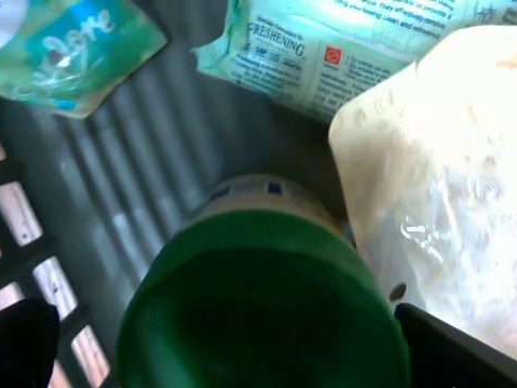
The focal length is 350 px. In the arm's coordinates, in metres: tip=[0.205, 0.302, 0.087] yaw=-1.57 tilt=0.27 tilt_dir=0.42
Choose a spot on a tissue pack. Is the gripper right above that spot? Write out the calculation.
Tissue pack: pixel (13, 39)
Going straight down, the gripper lands at: (215, 319)
Gap right in the image ~ -0.060 m
Gap up in the image ~ 0.075 m
Image right, in the arm's axes = (cos(yaw), sin(yaw)) = (cos(-1.57), sin(-1.57)) = (0.001, -1.000)
Image up, in the arm's axes = (-sin(yaw), cos(yaw)) = (1.000, 0.001)
Move = gap right * image right + gap up * image up = -0.060 * (0.001, -1.000) + 0.075 * (1.000, 0.001) = (0.075, 0.060) m
Goal = tip + move = (0.205, 0.302) + (0.075, 0.060) = (0.280, 0.362) m
Distance to move = sqrt(0.075**2 + 0.060**2) = 0.096 m
Lined up (within 0.02 m)? 0.096 >= 0.02, so no
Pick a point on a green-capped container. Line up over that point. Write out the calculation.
Green-capped container: pixel (244, 275)
Going straight down, the gripper lands at: (215, 319)
Gap right in the image ~ 0.008 m
Gap up in the image ~ 0.022 m
Image right, in the arm's axes = (cos(yaw), sin(yaw)) = (cos(-1.57), sin(-1.57)) = (0.001, -1.000)
Image up, in the arm's axes = (-sin(yaw), cos(yaw)) = (1.000, 0.001)
Move = gap right * image right + gap up * image up = 0.008 * (0.001, -1.000) + 0.022 * (1.000, 0.001) = (0.022, -0.008) m
Goal = tip + move = (0.205, 0.302) + (0.022, -0.008) = (0.227, 0.294) m
Distance to move = sqrt(0.022**2 + (-0.008)**2) = 0.023 m
Lined up to begin with (within 0.02 m)? 0.023 >= 0.02, so no
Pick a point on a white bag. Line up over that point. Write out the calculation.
White bag: pixel (466, 185)
Going straight down, the gripper lands at: (215, 319)
Gap right in the image ~ 0.070 m
Gap up in the image ~ 0.035 m
Image right, in the arm's axes = (cos(yaw), sin(yaw)) = (cos(-1.57), sin(-1.57)) = (0.001, -1.000)
Image up, in the arm's axes = (-sin(yaw), cos(yaw)) = (1.000, 0.001)
Move = gap right * image right + gap up * image up = 0.070 * (0.001, -1.000) + 0.035 * (1.000, 0.001) = (0.035, -0.070) m
Goal = tip + move = (0.205, 0.302) + (0.035, -0.070) = (0.240, 0.232) m
Distance to move = sqrt(0.035**2 + (-0.070)**2) = 0.078 m
Lined up to begin with (within 0.02 m)? 0.078 >= 0.02, so no
